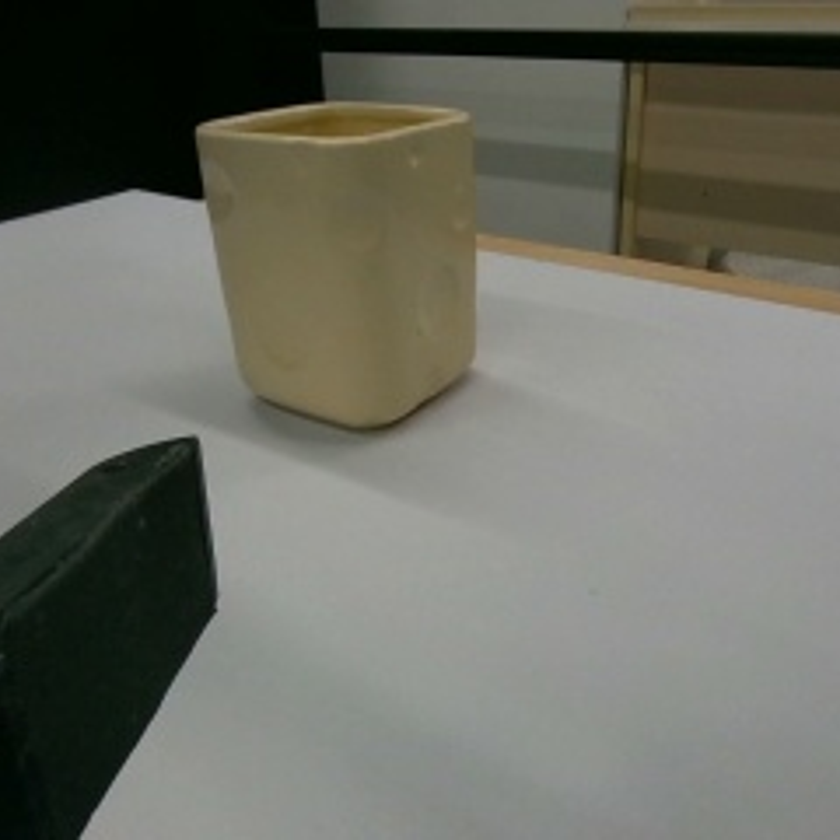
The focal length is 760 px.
The cup located at (337,180) is approximately 10 centimeters in width.
The distance between the lens and the cup located at (337,180) is 24 centimeters.
